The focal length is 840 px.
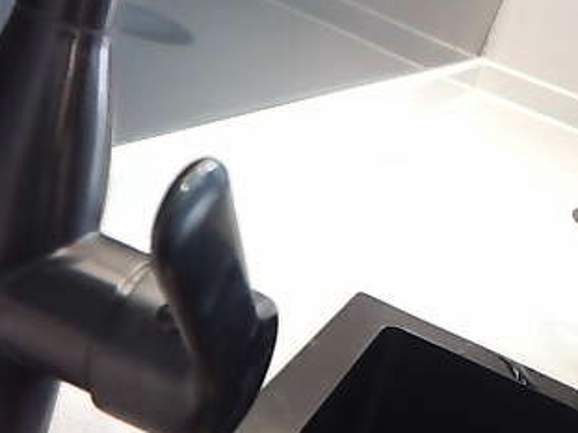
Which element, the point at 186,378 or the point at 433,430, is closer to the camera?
the point at 186,378

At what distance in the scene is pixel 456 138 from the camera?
0.964 m

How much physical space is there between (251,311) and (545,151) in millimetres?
929

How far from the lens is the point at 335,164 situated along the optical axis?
27.97 inches

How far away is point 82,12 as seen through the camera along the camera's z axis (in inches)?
8.18

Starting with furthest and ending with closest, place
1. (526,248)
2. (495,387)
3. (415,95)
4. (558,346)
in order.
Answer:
(415,95) → (526,248) → (558,346) → (495,387)

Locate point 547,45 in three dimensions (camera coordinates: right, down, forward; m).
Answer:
(0.402, -0.267, 1.285)

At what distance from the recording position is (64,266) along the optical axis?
0.219m

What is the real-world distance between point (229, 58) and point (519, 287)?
24.6 cm

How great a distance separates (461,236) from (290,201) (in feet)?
0.452

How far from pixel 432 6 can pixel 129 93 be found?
56.6cm

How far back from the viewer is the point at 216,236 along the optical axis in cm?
15.5

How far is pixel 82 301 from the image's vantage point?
21.4 centimetres

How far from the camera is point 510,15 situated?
1.300 meters

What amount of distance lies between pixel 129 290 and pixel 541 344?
336mm

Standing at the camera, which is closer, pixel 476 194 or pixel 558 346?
pixel 558 346

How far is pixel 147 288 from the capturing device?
0.703 feet

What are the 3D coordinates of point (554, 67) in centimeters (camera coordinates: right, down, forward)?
(41.4, -23.2, 128.6)

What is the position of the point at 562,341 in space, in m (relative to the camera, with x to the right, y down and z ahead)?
(0.165, 0.076, 0.499)

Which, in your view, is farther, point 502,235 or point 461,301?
point 502,235

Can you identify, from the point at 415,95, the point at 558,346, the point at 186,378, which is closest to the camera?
the point at 186,378

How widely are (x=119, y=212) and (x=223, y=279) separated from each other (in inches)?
10.22

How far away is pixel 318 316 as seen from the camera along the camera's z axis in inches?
17.10
